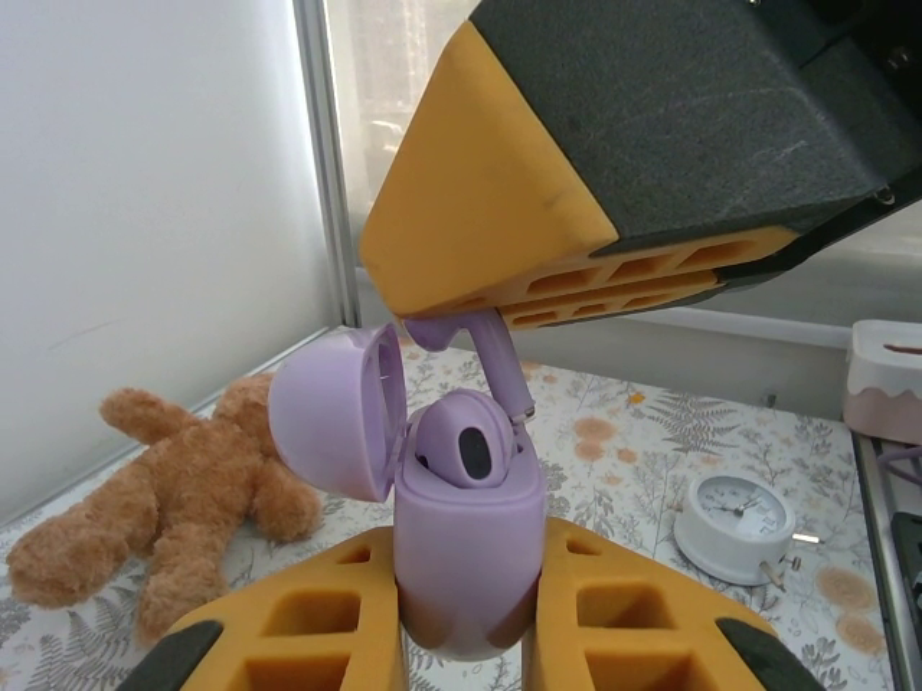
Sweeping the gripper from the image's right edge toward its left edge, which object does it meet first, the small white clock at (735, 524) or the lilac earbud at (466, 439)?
The small white clock.
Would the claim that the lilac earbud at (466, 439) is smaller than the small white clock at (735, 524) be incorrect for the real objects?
No.
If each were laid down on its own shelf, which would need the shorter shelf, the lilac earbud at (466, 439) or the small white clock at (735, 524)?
The lilac earbud.
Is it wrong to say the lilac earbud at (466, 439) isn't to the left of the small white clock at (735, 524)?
Yes.
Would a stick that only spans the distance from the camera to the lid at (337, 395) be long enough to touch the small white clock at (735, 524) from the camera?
No.
